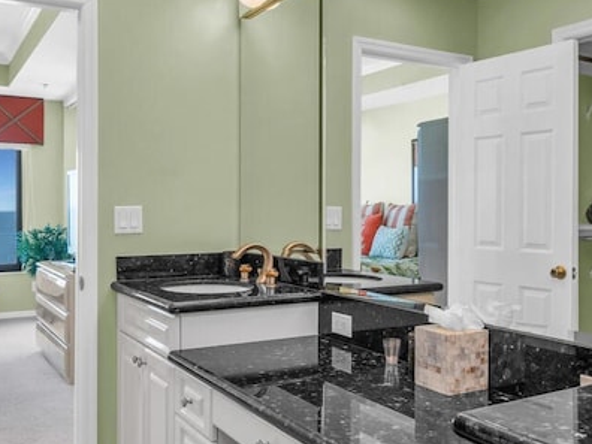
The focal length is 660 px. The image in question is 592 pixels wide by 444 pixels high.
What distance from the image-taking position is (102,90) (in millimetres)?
2866

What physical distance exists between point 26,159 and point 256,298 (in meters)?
6.36

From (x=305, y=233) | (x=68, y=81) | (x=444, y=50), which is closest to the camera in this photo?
(x=444, y=50)

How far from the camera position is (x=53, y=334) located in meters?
5.37

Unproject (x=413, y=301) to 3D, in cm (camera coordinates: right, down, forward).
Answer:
(35, 23, 195)

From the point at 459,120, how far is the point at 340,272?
0.86 metres

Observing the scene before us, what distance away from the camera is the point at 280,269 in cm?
286

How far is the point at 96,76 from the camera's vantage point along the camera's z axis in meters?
2.85

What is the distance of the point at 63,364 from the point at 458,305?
3967 mm

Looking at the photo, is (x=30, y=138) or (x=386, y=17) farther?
(x=30, y=138)

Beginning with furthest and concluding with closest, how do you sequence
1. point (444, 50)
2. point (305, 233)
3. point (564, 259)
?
point (305, 233)
point (444, 50)
point (564, 259)

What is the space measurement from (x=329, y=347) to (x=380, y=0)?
1159 millimetres

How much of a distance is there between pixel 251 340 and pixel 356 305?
0.43 meters

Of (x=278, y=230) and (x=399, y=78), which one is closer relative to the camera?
(x=399, y=78)

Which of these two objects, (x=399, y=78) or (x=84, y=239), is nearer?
(x=399, y=78)

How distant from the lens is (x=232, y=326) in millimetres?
2361

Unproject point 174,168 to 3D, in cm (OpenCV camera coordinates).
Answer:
(-55, -24, 303)

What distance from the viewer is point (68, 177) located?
25.8 feet

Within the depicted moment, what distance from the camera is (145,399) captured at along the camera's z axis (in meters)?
2.47

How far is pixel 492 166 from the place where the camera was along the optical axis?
166 cm

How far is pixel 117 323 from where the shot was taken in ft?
9.50

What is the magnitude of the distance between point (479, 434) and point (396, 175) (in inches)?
46.7

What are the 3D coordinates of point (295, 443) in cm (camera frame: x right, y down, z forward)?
(0, 48, 143)
